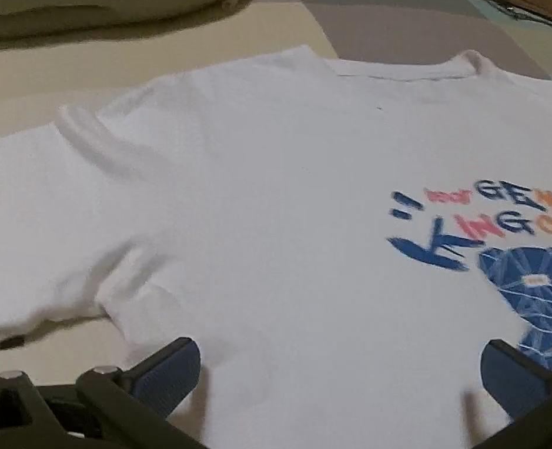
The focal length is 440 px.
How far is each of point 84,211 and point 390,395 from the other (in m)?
0.164

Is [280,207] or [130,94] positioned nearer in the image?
[280,207]

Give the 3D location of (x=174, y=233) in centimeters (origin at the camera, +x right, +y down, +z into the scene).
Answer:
(-4.6, 0.4, 19.7)

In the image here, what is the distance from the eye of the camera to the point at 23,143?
236mm

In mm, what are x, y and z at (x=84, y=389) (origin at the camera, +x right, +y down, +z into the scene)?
(-43, 35, 84)

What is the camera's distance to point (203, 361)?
163mm

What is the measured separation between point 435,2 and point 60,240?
46.6 centimetres

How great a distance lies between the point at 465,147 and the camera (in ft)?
0.855

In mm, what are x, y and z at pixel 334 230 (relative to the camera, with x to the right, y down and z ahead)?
(28, 3, 209)

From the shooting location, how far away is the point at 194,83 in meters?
0.273

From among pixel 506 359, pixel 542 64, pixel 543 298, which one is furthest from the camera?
pixel 542 64

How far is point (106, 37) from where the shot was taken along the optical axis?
0.322m

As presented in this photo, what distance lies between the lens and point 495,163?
255 millimetres

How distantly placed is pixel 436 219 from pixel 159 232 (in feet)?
0.459

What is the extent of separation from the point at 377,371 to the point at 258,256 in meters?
0.072

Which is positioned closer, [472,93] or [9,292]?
[9,292]

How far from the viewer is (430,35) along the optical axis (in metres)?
0.376

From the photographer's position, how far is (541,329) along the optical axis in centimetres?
17.8

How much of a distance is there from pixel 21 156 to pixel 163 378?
18.8cm

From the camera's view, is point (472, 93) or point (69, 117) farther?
point (472, 93)

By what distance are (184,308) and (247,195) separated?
69 millimetres

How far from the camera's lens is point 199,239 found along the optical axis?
0.197 m

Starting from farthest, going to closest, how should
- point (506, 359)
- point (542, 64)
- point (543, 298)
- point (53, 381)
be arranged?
point (542, 64), point (543, 298), point (53, 381), point (506, 359)
